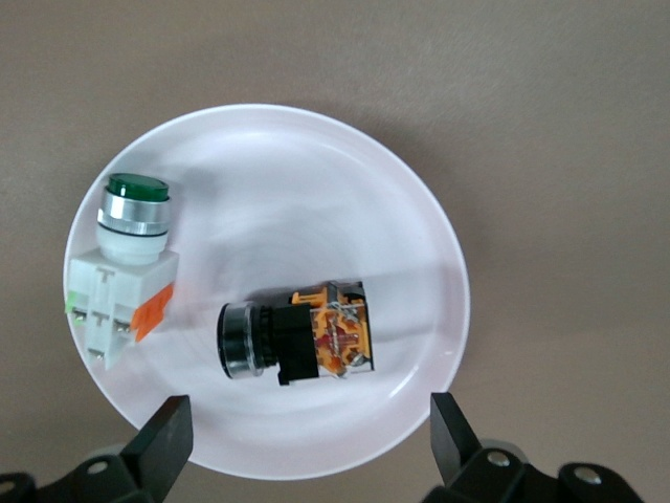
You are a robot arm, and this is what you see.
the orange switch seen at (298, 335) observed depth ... 175 mm
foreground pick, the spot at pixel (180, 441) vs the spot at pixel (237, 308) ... the spot at pixel (180, 441)
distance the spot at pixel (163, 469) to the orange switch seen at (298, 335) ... 70 mm
